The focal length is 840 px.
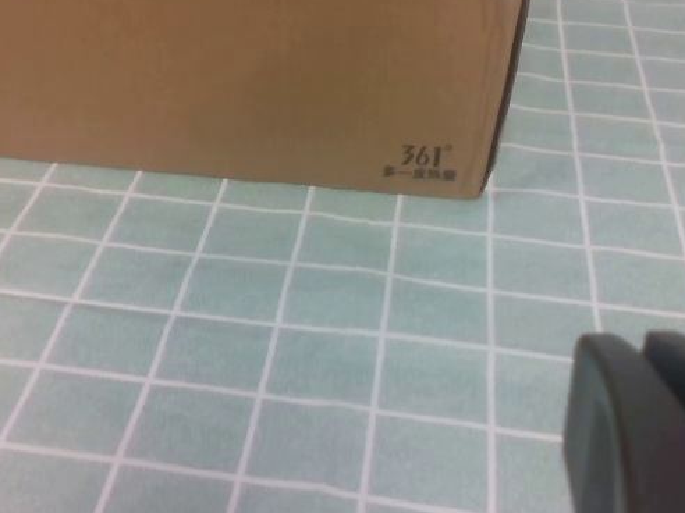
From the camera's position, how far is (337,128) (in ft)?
1.419

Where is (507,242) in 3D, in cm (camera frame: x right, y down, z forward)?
(8.5, -0.7, 43.8)

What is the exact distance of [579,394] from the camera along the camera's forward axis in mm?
113

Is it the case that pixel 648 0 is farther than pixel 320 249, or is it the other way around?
pixel 648 0

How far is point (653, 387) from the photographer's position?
100 mm

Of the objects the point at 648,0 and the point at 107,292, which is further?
the point at 648,0

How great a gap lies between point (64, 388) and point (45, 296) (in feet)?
0.198

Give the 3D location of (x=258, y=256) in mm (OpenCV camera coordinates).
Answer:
(-43, 0, 427)

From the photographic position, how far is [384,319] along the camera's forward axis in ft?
1.298

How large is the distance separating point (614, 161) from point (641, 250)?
7.7cm

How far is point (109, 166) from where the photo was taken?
473mm

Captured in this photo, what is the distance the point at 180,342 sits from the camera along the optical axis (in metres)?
0.381

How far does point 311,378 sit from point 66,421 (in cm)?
10.3

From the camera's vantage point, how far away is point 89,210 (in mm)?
450

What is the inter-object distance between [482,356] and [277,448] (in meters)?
0.102

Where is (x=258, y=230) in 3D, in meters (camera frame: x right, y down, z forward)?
(-0.044, -0.014, 0.441)

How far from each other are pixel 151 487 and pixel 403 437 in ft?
0.333

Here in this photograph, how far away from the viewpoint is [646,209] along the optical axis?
1.514ft

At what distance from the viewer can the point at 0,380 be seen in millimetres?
363

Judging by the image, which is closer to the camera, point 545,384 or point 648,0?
point 545,384

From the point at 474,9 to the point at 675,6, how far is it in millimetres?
342
